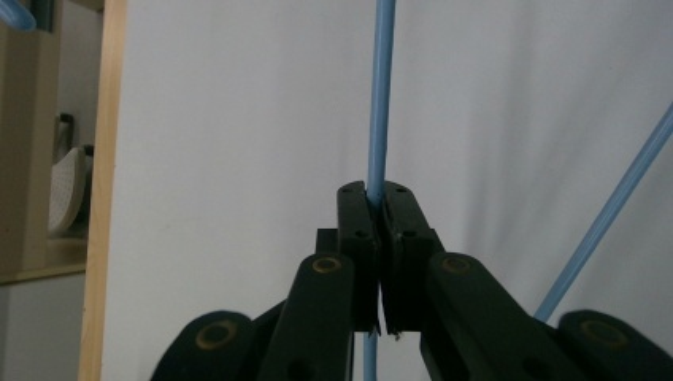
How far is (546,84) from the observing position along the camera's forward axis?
0.483 ft

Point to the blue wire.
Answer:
(381, 96)

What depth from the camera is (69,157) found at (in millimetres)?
1446

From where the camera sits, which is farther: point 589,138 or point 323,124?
point 323,124

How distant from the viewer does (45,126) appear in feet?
3.425

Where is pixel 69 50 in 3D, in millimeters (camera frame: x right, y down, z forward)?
(-1308, -688, 1669)

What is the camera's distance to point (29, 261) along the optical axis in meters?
1.029

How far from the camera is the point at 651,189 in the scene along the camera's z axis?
0.422 feet

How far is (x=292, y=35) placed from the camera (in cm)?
22.2

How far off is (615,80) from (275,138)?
17.8 cm

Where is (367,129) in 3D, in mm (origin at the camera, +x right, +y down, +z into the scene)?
(17, -34, 193)

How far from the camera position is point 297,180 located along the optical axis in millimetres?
218

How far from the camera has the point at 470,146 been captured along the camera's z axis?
164 millimetres

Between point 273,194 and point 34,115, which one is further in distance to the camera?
point 34,115

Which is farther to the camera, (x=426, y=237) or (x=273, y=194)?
(x=273, y=194)

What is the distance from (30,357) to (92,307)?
934 mm

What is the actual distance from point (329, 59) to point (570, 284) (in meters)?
0.169

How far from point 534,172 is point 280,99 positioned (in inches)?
6.09
